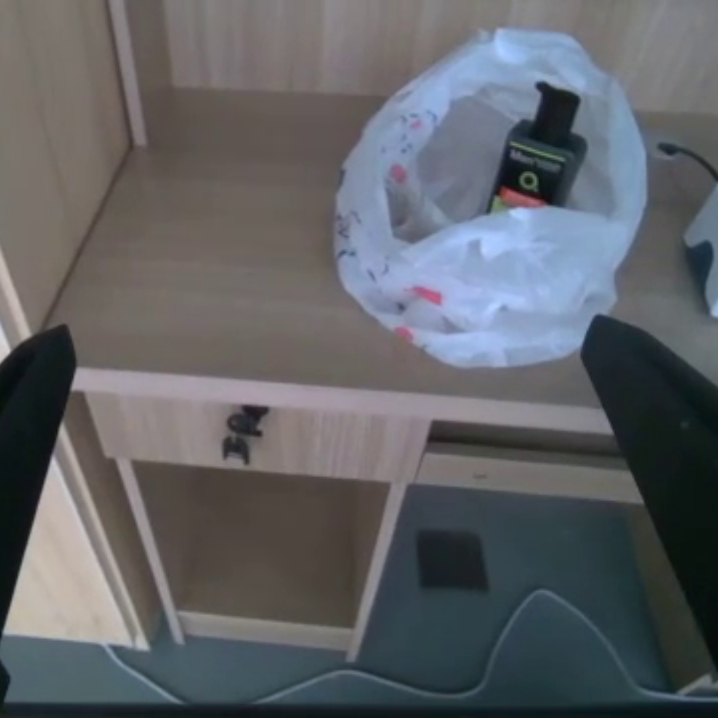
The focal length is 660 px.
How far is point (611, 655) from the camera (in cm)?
102.0
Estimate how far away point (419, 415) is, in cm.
50.3
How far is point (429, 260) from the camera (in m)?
0.424
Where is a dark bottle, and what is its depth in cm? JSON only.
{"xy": [535, 156], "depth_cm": 54.8}
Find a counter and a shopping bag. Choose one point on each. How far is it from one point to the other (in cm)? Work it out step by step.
Counter: at (226, 298), depth: about 55.4 cm
Shopping bag: at (485, 220), depth: about 40.6 cm
Difference across the image: about 17.3 cm
Depth difference = 55.4 - 40.6 = 14.8 cm
Total distance = sqrt(difference across the image^2 + depth difference^2) = sqrt(17.3^2 + 14.8^2) = 22.8 cm
